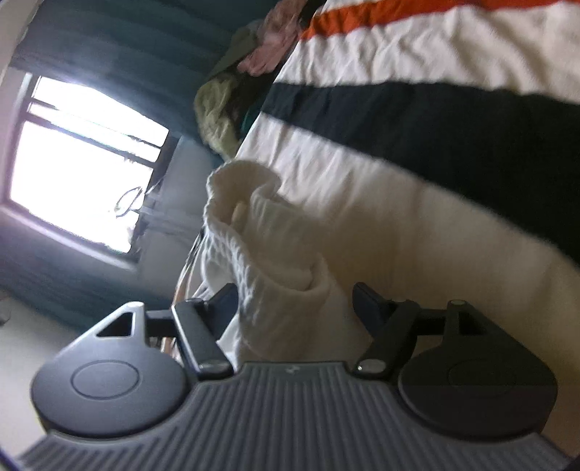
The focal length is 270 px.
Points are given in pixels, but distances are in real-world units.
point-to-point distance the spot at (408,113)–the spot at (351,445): 23.5 cm.
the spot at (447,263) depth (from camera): 13.3 cm.
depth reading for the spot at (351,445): 3.5 cm.
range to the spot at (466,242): 12.7 cm.
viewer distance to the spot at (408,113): 20.6 cm.
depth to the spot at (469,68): 15.3 cm.
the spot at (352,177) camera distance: 24.5 cm.
